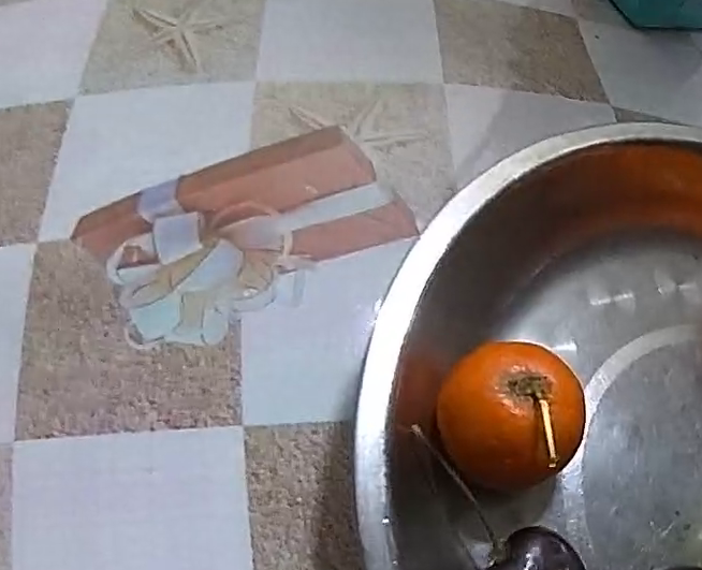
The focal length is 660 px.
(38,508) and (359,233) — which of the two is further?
(359,233)

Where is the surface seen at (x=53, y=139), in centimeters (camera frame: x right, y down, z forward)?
(-10.5, -5.5, 21.1)

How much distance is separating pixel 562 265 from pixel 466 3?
0.14 metres

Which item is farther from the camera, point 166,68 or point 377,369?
point 166,68

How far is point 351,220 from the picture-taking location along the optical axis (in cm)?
20.2

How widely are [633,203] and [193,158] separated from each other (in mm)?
142

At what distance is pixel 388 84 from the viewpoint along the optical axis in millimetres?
232

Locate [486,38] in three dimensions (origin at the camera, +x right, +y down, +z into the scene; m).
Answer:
(0.049, -0.102, 0.253)

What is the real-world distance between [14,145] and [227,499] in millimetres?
147

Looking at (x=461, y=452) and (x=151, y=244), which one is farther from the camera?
(x=151, y=244)

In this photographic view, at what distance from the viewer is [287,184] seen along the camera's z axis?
0.21 metres

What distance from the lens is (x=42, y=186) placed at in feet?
0.66

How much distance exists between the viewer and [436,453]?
15.4cm

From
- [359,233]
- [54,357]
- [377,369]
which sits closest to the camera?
[377,369]

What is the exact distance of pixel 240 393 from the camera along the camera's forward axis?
17.4cm

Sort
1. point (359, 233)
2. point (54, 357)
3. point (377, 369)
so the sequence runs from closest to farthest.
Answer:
1. point (377, 369)
2. point (54, 357)
3. point (359, 233)

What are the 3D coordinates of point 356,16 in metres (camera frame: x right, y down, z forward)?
(-0.003, -0.108, 0.250)

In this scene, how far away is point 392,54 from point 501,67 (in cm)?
4.2

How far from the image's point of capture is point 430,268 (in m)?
0.16

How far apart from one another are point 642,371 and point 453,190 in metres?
0.08

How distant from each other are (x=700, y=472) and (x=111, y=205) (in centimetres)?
20.1

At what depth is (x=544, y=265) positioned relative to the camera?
192mm

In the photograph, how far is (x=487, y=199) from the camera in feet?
0.56
